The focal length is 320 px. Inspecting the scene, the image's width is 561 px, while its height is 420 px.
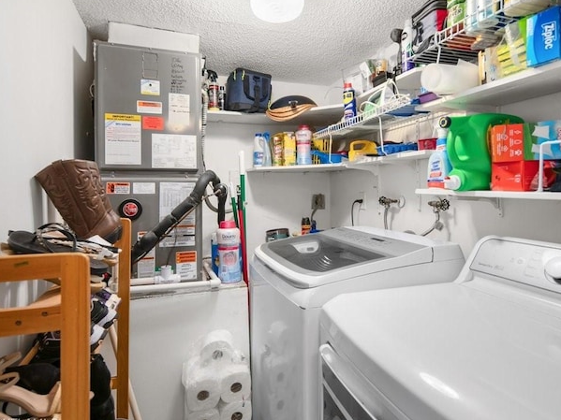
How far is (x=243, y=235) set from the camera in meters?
2.22

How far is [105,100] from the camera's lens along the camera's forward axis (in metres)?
1.79

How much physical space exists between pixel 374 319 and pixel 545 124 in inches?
31.0

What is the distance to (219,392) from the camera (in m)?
1.73

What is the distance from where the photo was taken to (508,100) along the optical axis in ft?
4.32

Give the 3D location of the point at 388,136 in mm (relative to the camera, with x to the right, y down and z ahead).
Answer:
(754, -517, 2257)

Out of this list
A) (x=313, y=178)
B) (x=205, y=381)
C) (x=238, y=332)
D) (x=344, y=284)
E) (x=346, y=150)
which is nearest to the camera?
(x=344, y=284)

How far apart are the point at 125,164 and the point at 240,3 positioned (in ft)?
3.50

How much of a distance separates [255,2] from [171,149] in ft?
2.95

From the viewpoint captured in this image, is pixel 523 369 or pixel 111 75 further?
pixel 111 75

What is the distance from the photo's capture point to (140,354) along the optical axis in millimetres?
1840

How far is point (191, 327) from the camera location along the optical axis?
1.93m

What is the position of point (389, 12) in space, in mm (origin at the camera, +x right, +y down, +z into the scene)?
(608, -1105, 1809)

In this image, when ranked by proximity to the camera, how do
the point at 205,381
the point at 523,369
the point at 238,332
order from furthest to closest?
1. the point at 238,332
2. the point at 205,381
3. the point at 523,369

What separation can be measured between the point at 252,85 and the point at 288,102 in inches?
11.8

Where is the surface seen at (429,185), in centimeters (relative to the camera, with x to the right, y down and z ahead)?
(65, -11, 140)

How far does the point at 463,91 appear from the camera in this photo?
1231 mm

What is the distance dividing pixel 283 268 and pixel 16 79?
1.19 meters

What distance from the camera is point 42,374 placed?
83 cm

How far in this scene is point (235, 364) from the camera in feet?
5.95

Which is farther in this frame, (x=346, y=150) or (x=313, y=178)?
(x=313, y=178)

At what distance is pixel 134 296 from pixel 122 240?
0.45m

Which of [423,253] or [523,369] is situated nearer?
[523,369]
